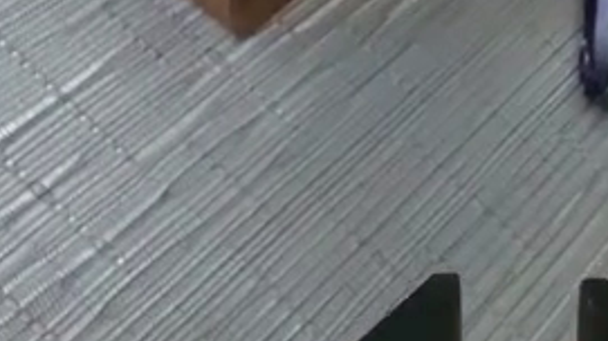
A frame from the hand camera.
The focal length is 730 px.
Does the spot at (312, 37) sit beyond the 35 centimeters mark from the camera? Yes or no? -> no
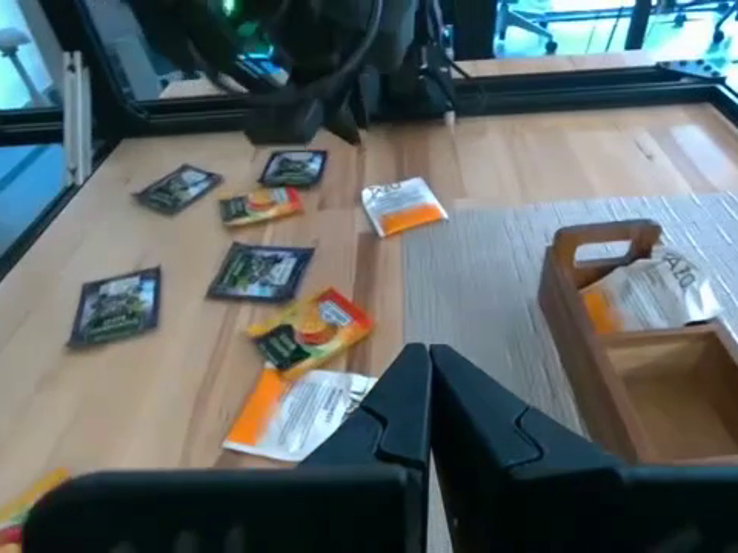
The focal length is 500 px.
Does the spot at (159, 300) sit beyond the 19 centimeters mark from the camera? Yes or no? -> yes
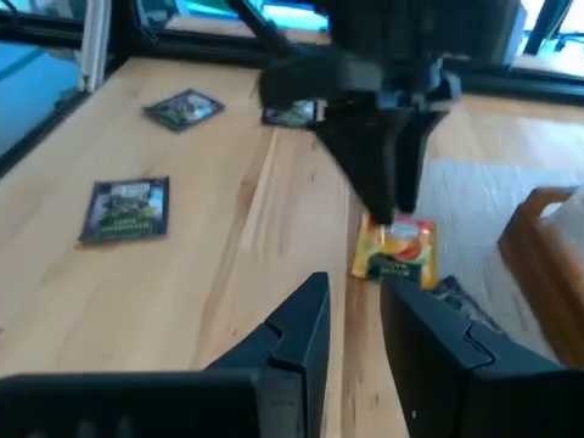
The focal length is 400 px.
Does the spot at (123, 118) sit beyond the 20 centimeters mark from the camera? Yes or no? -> yes
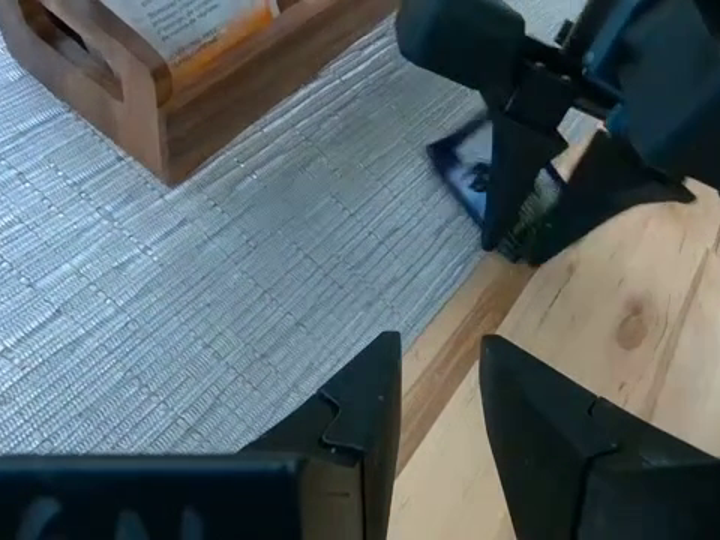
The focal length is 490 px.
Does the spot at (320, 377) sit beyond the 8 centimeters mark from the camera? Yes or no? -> yes
